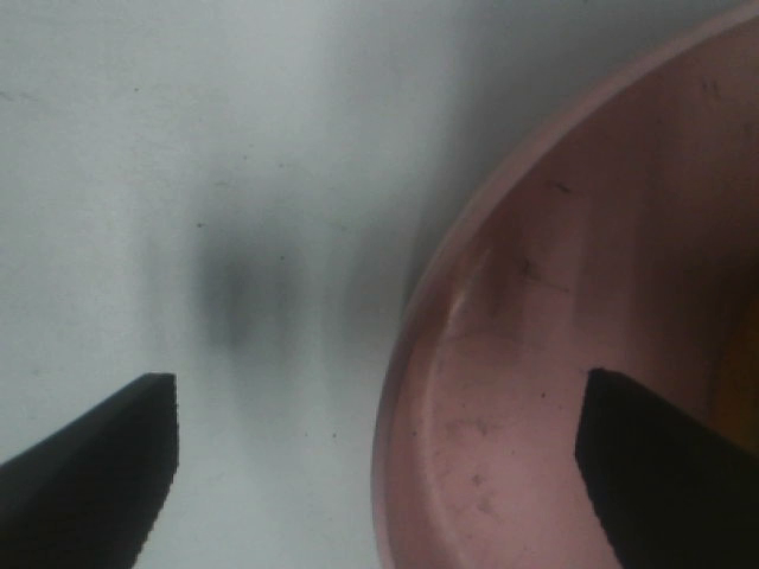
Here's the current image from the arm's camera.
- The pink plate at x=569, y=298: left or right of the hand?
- right
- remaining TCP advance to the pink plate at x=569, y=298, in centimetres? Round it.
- 4 centimetres
